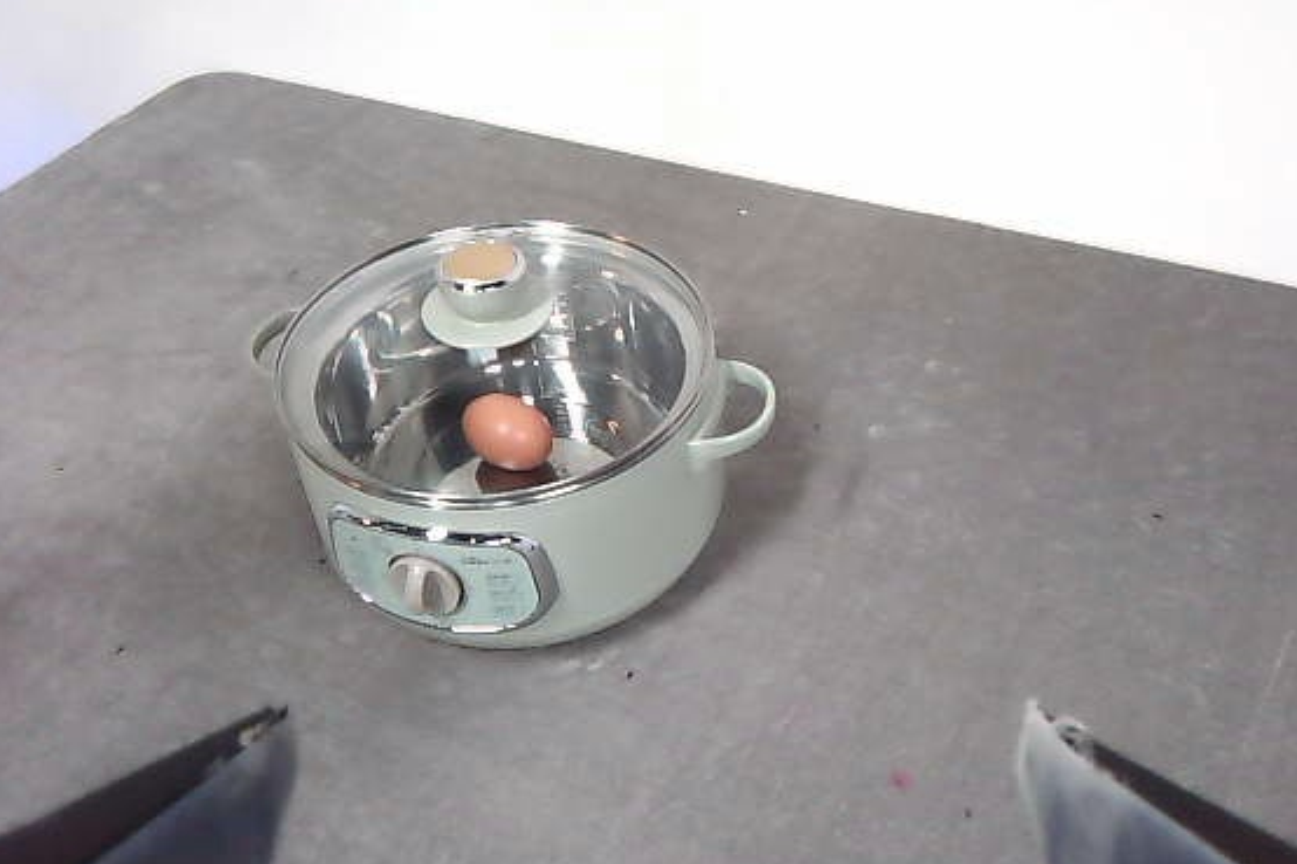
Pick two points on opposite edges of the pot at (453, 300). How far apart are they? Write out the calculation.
Real size ~ 22.9 cm
Opposite edges: (310, 508), (716, 356)
Apparent size = sqrt((716 - 310)**2 + (508 - 356)**2) = 434 px
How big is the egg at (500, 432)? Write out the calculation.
Real size ~ 5.1 cm
Opposite edges: (464, 432), (551, 432)
Apparent size = 551 - 464 = 87 px
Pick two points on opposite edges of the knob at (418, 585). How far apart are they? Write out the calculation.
Real size ~ 3.4 cm
Opposite edges: (394, 585), (460, 585)
Apparent size = 460 - 394 = 66 px
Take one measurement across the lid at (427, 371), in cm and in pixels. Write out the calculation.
Real size ~ 23.5 cm
Opposite edges: (276, 387), (710, 344)
Apparent size = sqrt((710 - 276)**2 + (387 - 344)**2) = 436 px
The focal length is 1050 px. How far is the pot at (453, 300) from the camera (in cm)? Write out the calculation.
Distance from the camera = focal length * real size / apparent size = 1050 * 22.9 / 434 = 55.4 cm
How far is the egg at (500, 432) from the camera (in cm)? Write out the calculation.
Distance from the camera = focal length * real size / apparent size = 1050 * 5.1 / 87 = 61.6 cm
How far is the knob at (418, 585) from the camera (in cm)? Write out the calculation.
Distance from the camera = focal length * real size / apparent size = 1050 * 3.4 / 66 = 54.1 cm
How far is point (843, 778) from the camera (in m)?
0.55
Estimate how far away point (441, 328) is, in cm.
54.9
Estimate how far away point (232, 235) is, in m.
0.89
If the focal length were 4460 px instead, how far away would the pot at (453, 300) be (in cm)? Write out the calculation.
Distance from the camera = focal length * real size / apparent size = 4460 * 22.9 / 434 = 235.3 cm
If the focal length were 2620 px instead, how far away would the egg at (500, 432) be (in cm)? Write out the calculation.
Distance from the camera = focal length * real size / apparent size = 2620 * 5.1 / 87 = 153.6 cm
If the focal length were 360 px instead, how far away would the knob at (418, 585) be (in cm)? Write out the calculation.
Distance from the camera = focal length * real size / apparent size = 360 * 3.4 / 66 = 18.5 cm
